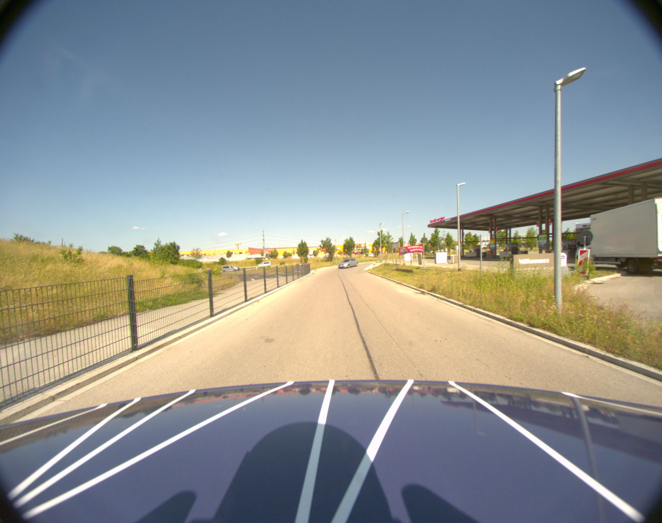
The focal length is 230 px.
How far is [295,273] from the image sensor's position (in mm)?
19943

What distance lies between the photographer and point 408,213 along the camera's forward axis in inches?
850

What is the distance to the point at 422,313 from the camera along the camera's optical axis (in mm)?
7111

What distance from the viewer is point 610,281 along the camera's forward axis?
9916mm

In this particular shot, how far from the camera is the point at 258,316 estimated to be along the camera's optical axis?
24.4ft

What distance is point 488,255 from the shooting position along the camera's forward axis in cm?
3112

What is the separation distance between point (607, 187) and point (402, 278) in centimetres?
1683

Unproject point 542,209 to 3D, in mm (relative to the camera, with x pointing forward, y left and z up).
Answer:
(24162, -21851, 5667)

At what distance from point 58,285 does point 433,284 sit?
1882 centimetres

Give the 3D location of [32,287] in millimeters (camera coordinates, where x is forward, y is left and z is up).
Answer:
(10301, 13308, -1056)

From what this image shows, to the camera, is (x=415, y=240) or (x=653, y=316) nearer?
(x=653, y=316)

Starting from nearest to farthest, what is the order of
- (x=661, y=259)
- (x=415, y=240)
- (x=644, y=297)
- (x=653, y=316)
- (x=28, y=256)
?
(x=653, y=316) < (x=644, y=297) < (x=661, y=259) < (x=28, y=256) < (x=415, y=240)

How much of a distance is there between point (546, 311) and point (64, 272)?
832 inches

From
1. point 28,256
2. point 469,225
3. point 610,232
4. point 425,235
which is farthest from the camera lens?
point 425,235

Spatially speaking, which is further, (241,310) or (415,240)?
(415,240)

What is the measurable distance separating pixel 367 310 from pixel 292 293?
5946 millimetres

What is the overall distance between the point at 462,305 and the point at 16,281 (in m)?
18.2

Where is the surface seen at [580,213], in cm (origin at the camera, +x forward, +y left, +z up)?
(2677, -2862, 585)

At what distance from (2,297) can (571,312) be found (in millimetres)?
17707

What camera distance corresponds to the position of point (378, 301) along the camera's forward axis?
30.3ft

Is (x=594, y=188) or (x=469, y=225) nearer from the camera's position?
(x=594, y=188)

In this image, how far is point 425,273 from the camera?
1536 centimetres

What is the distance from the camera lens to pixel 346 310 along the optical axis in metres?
7.81
